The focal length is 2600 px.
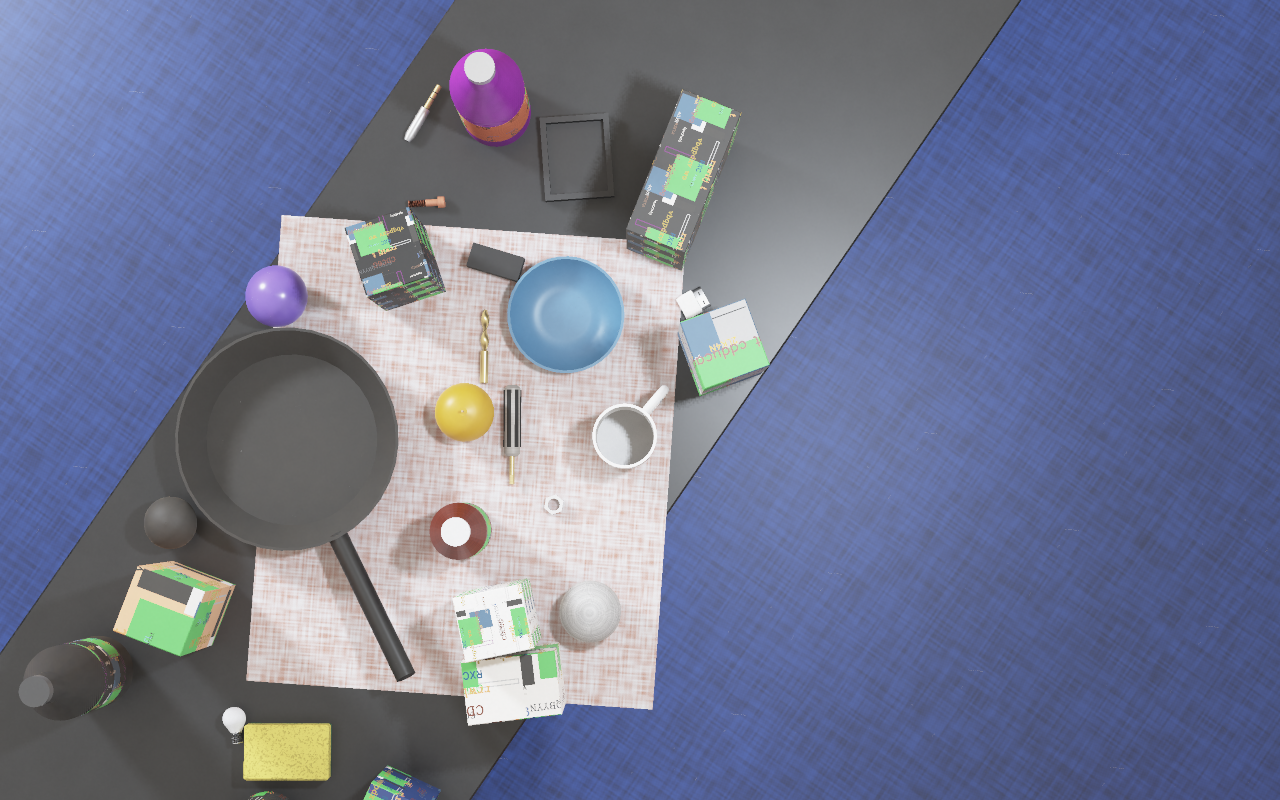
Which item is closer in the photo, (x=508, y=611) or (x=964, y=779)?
(x=508, y=611)

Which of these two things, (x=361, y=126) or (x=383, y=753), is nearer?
(x=383, y=753)

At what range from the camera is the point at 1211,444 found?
3.471m

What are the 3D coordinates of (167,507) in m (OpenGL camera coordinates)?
(-0.505, -0.115, -2.776)

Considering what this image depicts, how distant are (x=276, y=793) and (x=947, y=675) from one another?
1039mm

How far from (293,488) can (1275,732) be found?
4.661 feet

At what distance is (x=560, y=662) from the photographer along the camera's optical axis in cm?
278.8

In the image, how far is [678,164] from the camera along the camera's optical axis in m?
2.632

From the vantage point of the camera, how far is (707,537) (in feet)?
11.372

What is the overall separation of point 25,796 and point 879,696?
1177 millimetres

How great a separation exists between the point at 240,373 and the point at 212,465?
0.105 m

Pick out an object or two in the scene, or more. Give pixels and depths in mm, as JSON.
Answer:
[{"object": "screwdriver", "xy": [512, 425], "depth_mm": 2813}]

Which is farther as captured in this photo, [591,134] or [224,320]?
[224,320]

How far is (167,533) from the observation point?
9.094ft

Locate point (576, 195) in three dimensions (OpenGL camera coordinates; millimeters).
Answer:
(-69, 223, -2826)

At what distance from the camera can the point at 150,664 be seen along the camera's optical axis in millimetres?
2821

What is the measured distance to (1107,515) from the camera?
11.376ft

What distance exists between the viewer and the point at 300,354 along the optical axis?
9.278 feet
